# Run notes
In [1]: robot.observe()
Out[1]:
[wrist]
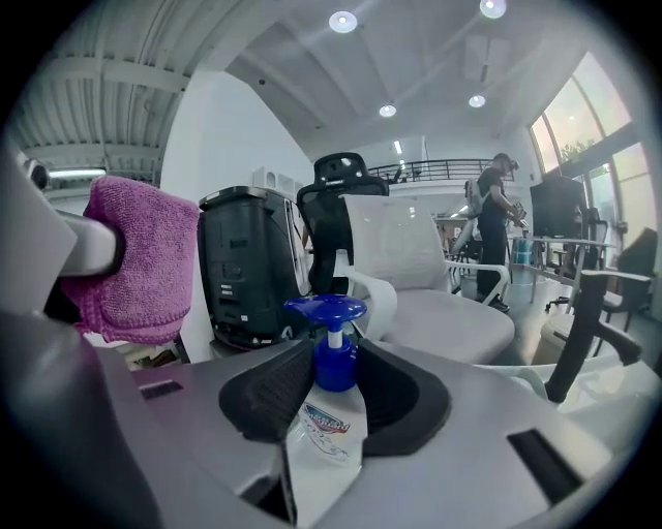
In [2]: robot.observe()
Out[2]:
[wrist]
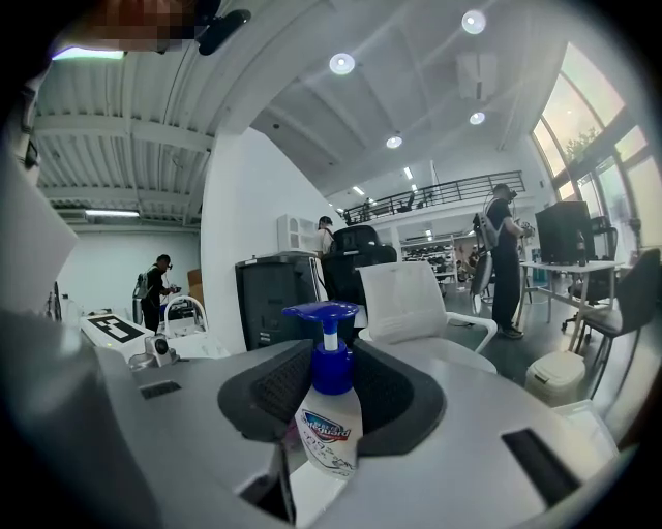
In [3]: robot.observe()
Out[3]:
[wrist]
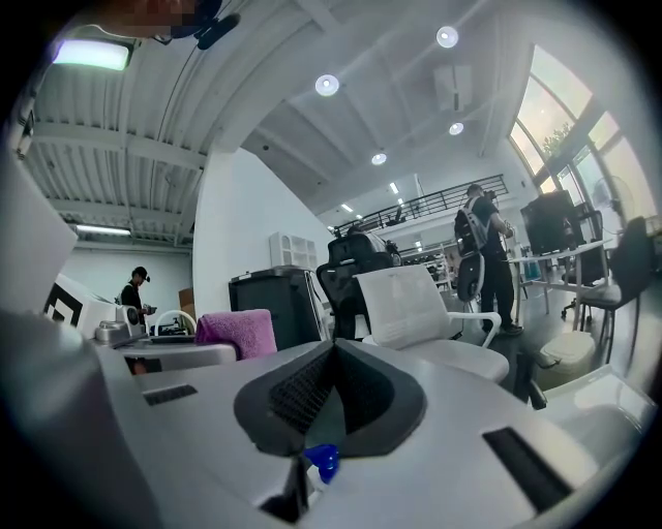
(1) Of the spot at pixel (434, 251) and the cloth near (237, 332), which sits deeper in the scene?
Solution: The spot at pixel (434, 251)
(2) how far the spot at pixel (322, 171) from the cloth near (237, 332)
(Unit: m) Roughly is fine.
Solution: 7.2 meters
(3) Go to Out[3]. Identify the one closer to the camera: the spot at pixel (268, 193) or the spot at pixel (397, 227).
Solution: The spot at pixel (268, 193)
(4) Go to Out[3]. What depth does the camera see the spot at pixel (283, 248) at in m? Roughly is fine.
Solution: 2.6 meters
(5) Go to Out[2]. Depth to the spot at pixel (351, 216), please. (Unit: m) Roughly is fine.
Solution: 6.8 meters
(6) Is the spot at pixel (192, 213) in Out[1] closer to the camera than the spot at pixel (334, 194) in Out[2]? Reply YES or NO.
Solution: YES
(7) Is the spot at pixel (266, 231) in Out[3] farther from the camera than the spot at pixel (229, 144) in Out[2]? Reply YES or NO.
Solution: YES
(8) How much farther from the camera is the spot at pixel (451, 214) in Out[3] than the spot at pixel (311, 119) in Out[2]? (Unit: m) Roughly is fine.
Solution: 0.6 meters
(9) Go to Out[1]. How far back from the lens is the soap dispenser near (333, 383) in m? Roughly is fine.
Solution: 0.1 meters
